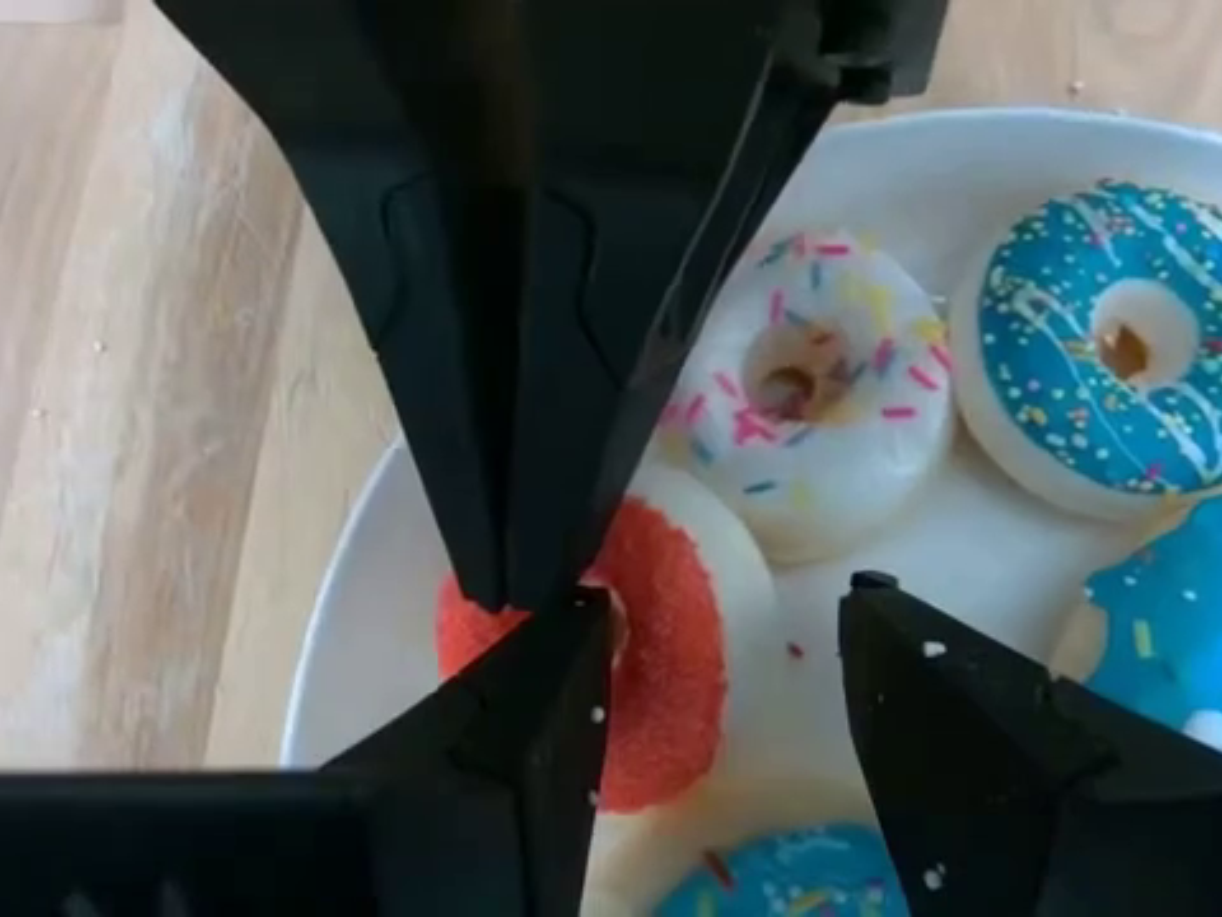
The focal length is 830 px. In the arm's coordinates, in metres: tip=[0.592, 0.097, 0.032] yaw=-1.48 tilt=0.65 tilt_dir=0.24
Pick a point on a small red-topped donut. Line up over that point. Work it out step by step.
Small red-topped donut: pixel (678, 564)
Where the gripper would land: (725, 604)
Offset right in the image: about -0.006 m
Offset up in the image: about 0.005 m
Image right, in the arm's axes = (cos(yaw), sin(yaw)) = (cos(-1.48), sin(-1.48)) = (0.091, -0.996)
Image up, in the arm's axes = (-sin(yaw), cos(yaw)) = (0.996, 0.091)
Move = offset right * image right + offset up * image up = -0.006 * (0.091, -0.996) + 0.005 * (0.996, 0.091) = (0.004, 0.006) m
Goal = tip + move = (0.592, 0.097) + (0.004, 0.006) = (0.596, 0.103) m
Length of the move = sqrt(0.004^2 + 0.006^2) = 0.007 m
Lined up before moving (within 0.02 m)? 0.007 < 0.02, so yes
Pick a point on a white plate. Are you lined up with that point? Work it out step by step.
White plate: pixel (927, 179)
Where the gripper would land: (725, 604)
Offset right in the image: about 0.031 m
Offset up in the image: about 0.061 m
Image right, in the arm's axes = (cos(yaw), sin(yaw)) = (cos(-1.48), sin(-1.48)) = (0.091, -0.996)
Image up, in the arm's axes = (-sin(yaw), cos(yaw)) = (0.996, 0.091)
Move = offset right * image right + offset up * image up = 0.031 * (0.091, -0.996) + 0.061 * (0.996, 0.091) = (0.064, -0.025) m
Goal = tip + move = (0.592, 0.097) + (0.064, -0.025) = (0.656, 0.072) m
Length of the move = sqrt(0.064^2 + (-0.025)^2) = 0.069 m
Lined up (within 0.02 m)? 0.069 >= 0.02, so no
